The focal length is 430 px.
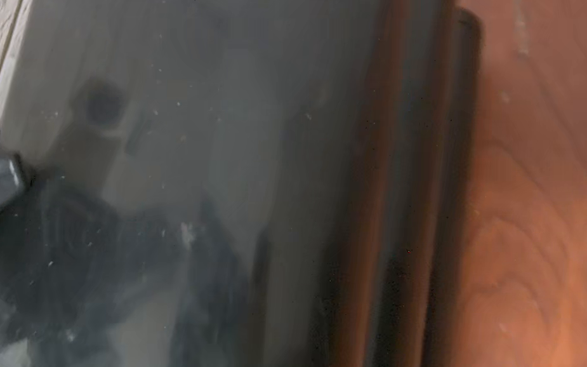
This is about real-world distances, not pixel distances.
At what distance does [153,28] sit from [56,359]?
10.9 centimetres

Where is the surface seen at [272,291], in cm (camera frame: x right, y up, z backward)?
(-0.6, -2.4, -10.3)

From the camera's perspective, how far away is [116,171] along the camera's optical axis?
134mm

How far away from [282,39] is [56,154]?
0.331ft

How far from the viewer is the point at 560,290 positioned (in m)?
0.224

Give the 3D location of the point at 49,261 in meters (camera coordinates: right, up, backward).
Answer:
(-0.093, -0.028, -0.153)

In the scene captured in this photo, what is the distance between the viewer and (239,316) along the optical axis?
104mm

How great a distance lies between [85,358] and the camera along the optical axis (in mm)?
129

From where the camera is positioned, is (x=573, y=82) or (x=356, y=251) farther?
(x=573, y=82)

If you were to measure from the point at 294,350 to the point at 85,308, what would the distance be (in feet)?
0.253

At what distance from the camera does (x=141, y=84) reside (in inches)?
5.40

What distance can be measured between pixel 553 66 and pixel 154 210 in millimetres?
231

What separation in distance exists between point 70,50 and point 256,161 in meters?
0.112

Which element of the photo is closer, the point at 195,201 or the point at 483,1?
the point at 195,201

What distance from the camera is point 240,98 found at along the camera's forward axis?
0.380ft

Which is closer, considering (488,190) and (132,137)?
(132,137)

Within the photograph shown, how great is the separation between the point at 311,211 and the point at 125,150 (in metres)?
0.067

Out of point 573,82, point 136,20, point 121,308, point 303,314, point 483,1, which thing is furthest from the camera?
point 483,1

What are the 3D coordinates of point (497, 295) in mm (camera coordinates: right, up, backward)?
(106, -55, -237)

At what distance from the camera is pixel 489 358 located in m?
0.232

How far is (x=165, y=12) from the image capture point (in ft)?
0.456

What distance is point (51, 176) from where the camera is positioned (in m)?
0.158

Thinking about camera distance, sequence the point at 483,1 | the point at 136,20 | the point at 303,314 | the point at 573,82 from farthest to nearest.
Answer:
the point at 483,1 → the point at 573,82 → the point at 136,20 → the point at 303,314
